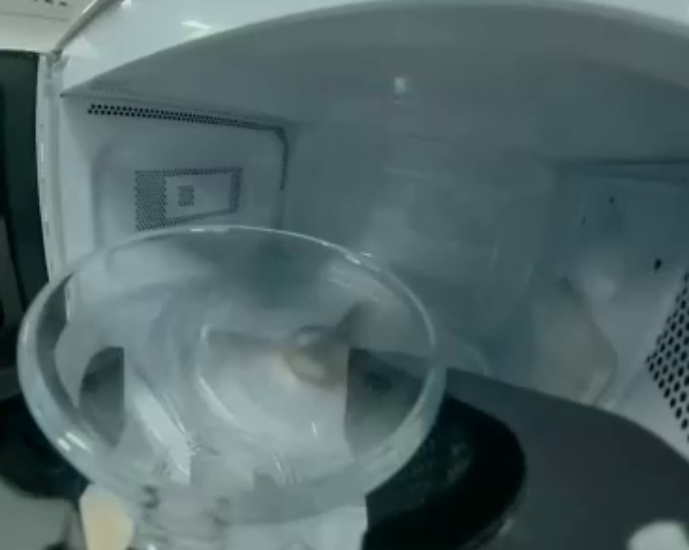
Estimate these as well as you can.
the spot at [87, 59] depth estimate (mm) = 61
the spot at [427, 243] range from camera (mm) = 300
the spot at [83, 162] camera range (mm) = 112
the spot at [40, 104] depth (from camera) (mm) = 79
nearer the camera, the spot at [164, 132] or the spot at [122, 32] = spot at [122, 32]
